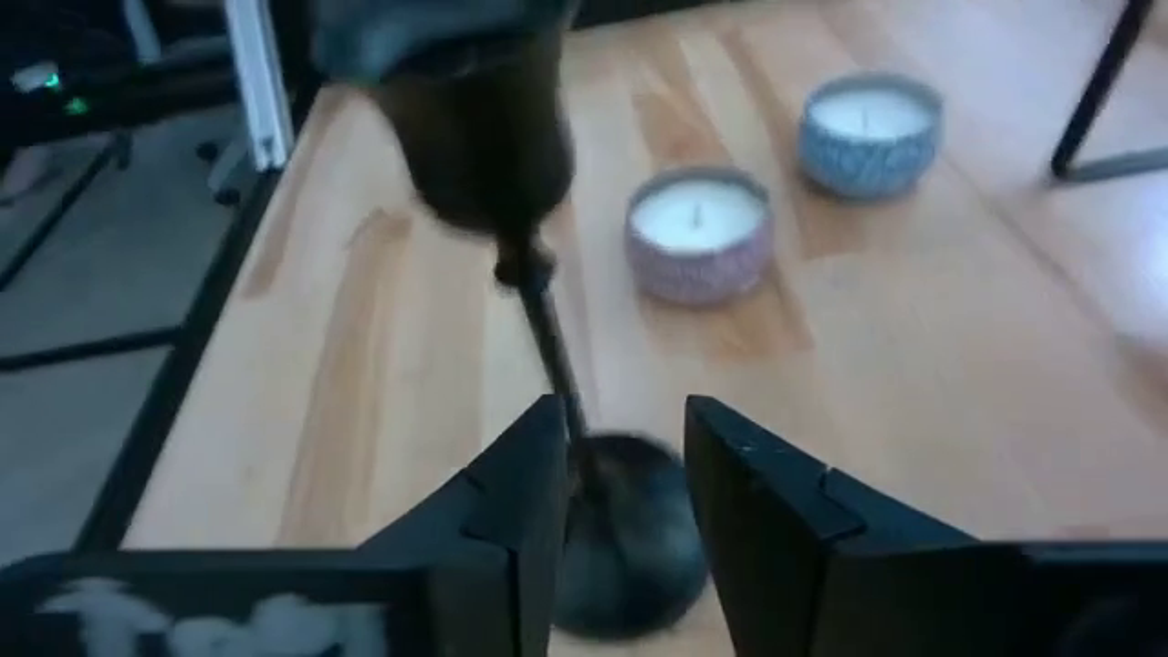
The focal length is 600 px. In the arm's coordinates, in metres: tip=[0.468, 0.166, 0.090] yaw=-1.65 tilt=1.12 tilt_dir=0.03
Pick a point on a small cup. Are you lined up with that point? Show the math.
Small cup: pixel (486, 126)
Where the gripper would land, going straight down: (683, 596)
Offset right in the image ~ -0.008 m
Offset up in the image ~ 0.004 m
Image right, in the arm's axes = (cos(yaw), sin(yaw)) = (cos(-1.65), sin(-1.65)) = (-0.079, -0.997)
Image up, in the arm's axes = (-sin(yaw), cos(yaw)) = (0.997, -0.079)
Move = offset right * image right + offset up * image up = -0.008 * (-0.079, -0.997) + 0.004 * (0.997, -0.079) = (0.005, 0.008) m
Target = tip + move = (0.468, 0.166) + (0.005, 0.008) = (0.473, 0.174) m
Length of the move = sqrt(0.005**2 + 0.008**2) = 0.009 m
Lined up (within 0.02 m)? 0.009 < 0.02, so yes
